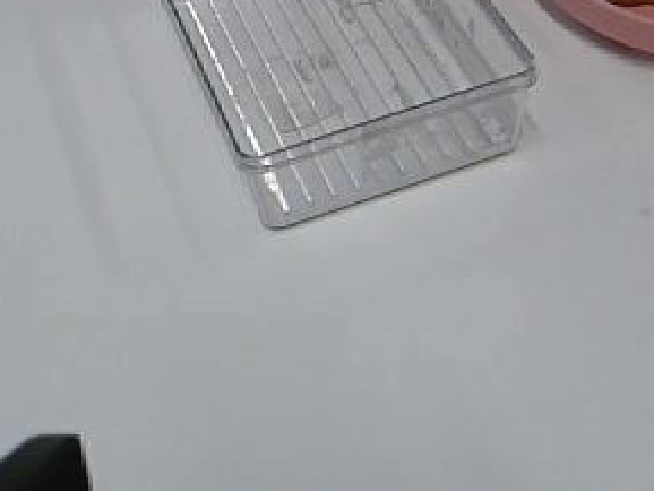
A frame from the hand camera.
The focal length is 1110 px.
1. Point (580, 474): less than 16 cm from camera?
No
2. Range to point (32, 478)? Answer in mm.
It's about 106 mm away.
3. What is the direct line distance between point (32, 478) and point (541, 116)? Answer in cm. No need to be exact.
Best guess: 43 cm.
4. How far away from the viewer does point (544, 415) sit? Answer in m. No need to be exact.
I'd estimate 0.41 m.
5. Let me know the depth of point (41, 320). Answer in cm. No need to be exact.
I'd estimate 46 cm.
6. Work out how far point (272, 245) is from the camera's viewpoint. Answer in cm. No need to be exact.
The camera is 48 cm from point (272, 245).
